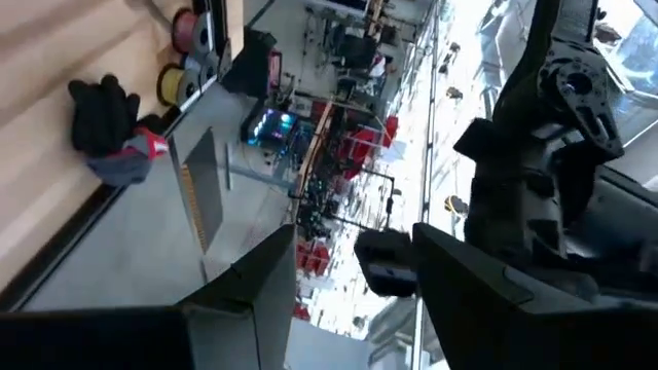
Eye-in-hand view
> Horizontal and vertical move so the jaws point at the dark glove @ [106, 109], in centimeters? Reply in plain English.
The offset is 24.4cm to the left and 0.8cm up.
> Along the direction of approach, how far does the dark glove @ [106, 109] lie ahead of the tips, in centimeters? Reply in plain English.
25.5cm ahead.
